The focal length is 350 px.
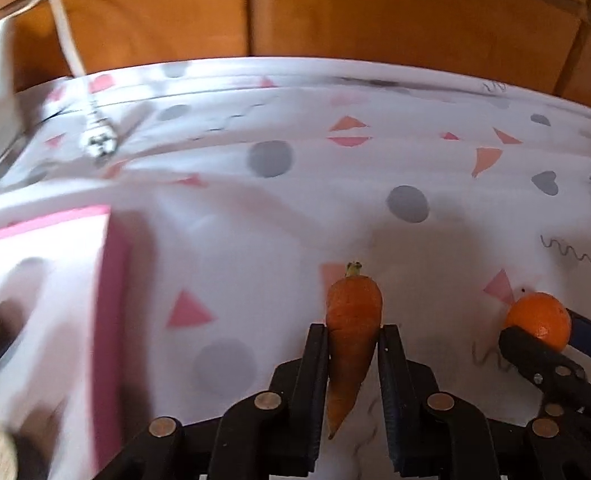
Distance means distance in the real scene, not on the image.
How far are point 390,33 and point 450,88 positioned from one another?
9.0 cm

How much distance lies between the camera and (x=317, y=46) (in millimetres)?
323

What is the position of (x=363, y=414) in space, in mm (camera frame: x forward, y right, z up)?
(140, 29, -79)

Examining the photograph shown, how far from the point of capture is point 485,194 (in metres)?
0.23

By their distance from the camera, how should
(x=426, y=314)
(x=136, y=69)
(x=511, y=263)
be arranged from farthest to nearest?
(x=136, y=69) > (x=511, y=263) > (x=426, y=314)

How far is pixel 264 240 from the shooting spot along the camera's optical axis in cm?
20.3

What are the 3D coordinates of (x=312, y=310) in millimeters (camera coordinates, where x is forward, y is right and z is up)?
(176, 9, -36)

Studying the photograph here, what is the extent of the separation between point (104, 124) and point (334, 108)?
0.20 metres

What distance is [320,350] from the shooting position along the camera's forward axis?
0.10 metres

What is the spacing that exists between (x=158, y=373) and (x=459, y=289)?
17.0 cm

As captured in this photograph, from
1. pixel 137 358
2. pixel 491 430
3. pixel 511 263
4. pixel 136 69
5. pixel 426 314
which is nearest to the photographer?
pixel 491 430

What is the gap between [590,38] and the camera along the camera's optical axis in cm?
25.4

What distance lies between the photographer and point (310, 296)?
181mm

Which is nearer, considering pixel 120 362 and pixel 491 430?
pixel 491 430

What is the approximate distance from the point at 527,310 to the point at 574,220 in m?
0.15

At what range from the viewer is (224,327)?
16.8 centimetres

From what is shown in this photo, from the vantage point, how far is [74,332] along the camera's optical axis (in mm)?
157

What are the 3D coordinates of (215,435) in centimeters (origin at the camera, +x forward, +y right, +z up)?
(7.3, -2.1, -4.7)

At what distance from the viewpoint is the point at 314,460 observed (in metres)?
0.07

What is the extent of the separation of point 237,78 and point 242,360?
0.28 metres

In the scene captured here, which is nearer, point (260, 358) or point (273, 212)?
point (260, 358)

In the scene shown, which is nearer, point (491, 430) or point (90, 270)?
point (491, 430)
